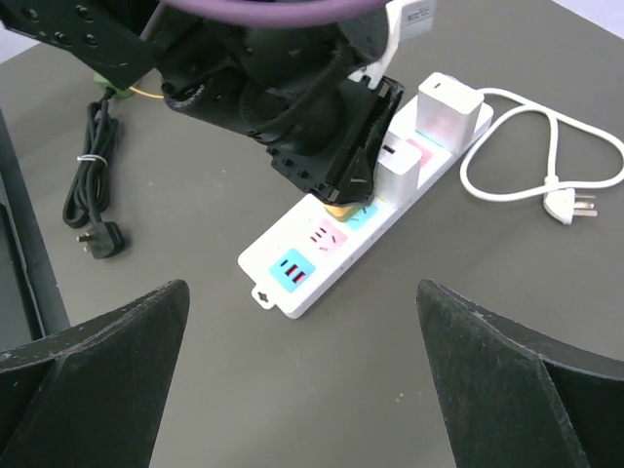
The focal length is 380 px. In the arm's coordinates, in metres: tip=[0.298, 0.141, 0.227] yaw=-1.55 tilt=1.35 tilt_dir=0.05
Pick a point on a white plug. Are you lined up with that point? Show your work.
White plug: pixel (564, 205)
Where the gripper would land if lowered vertically: (337, 370)
Gap right in the image ~ 0.222 m
Gap up in the image ~ 0.140 m
Image right, in the arm's axes = (cos(yaw), sin(yaw)) = (cos(-1.55), sin(-1.55)) = (0.021, -1.000)
Image up, in the arm's axes = (-sin(yaw), cos(yaw)) = (1.000, 0.021)
Move = gap right * image right + gap up * image up = 0.222 * (0.021, -1.000) + 0.140 * (1.000, 0.021) = (0.145, -0.219) m
Target = tip + move = (0.298, 0.141) + (0.145, -0.219) = (0.443, -0.078) m
Distance to move = sqrt(0.145**2 + (-0.219)**2) = 0.263 m
Lined up (within 0.02 m)? 0.263 >= 0.02, so no
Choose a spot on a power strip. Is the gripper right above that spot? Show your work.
Power strip: pixel (306, 251)
Where the gripper would land if lowered vertically: (337, 370)
Gap right in the image ~ -0.024 m
Gap up in the image ~ 0.104 m
Image right, in the arm's axes = (cos(yaw), sin(yaw)) = (cos(-1.55), sin(-1.55)) = (0.021, -1.000)
Image up, in the arm's axes = (-sin(yaw), cos(yaw)) = (1.000, 0.021)
Move = gap right * image right + gap up * image up = -0.024 * (0.021, -1.000) + 0.104 * (1.000, 0.021) = (0.103, 0.026) m
Target = tip + move = (0.298, 0.141) + (0.103, 0.026) = (0.401, 0.167) m
Distance to move = sqrt(0.103**2 + 0.026**2) = 0.106 m
Lined up (within 0.02 m)? 0.106 >= 0.02, so no
